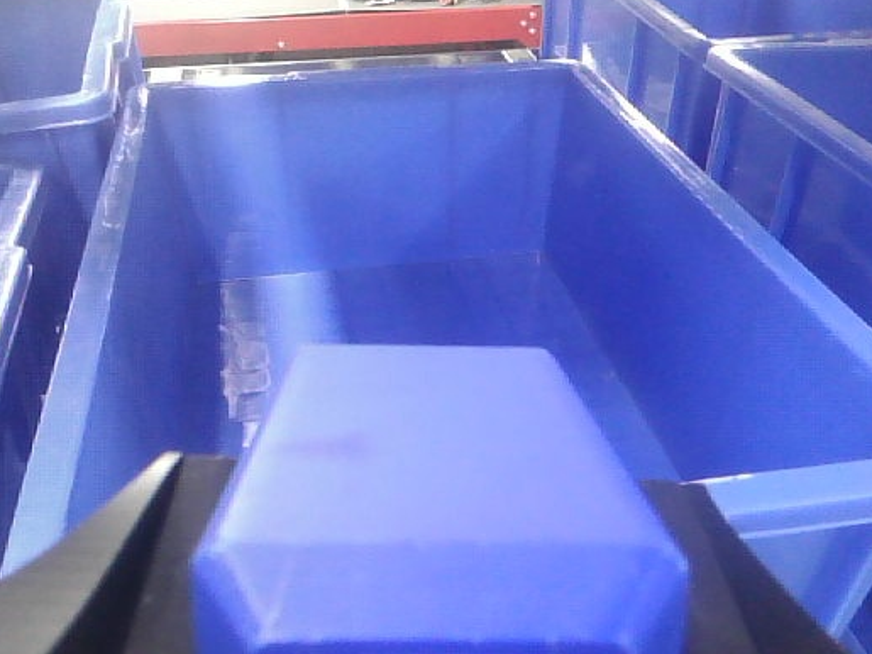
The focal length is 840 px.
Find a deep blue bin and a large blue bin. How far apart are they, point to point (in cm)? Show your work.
Deep blue bin: at (434, 532), depth ≈ 7.9 cm
Large blue bin: at (474, 205), depth ≈ 71.3 cm
Offset in the image plane ≈ 14.7 cm
Depth offset = 71.3 - 7.9 = 63.4 cm
Distance = √(offset in the image plane² + depth offset²) = √(14.7² + 63.4²) = 65.1 cm
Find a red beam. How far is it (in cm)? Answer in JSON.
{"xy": [444, 24], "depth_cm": 119.7}
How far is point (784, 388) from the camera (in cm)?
40.9
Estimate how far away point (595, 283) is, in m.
0.638
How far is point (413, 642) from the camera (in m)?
0.064
